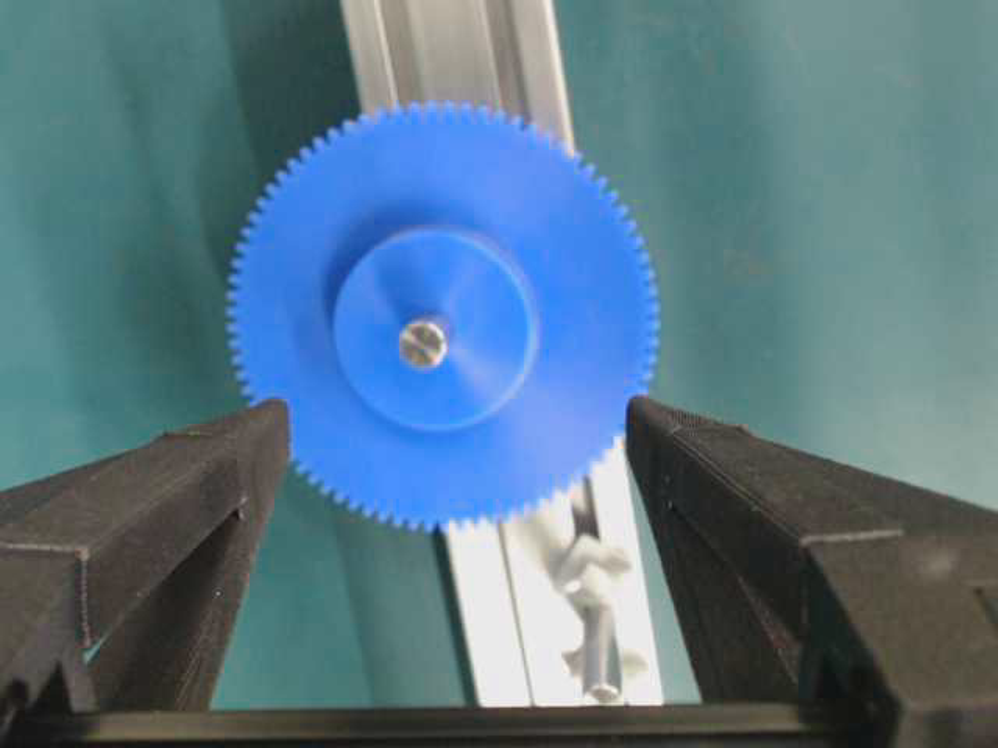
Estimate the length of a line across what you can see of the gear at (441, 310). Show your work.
True size ≈ 12.2 cm
Edges: (318, 138), (567, 485)
Apparent size = √((567 − 318)² + (485 − 138)²) = 427 px
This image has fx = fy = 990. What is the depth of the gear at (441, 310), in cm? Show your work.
Depth = focal length × true size / apparent size = 990 × 12.2 / 427 = 28.3 cm
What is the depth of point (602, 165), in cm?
32.5
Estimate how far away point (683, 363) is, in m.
0.335
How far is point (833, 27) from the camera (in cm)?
30.8
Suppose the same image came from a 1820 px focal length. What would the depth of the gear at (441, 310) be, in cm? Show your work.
Depth = focal length × true size / apparent size = 1820 × 12.2 / 427 = 52.0 cm
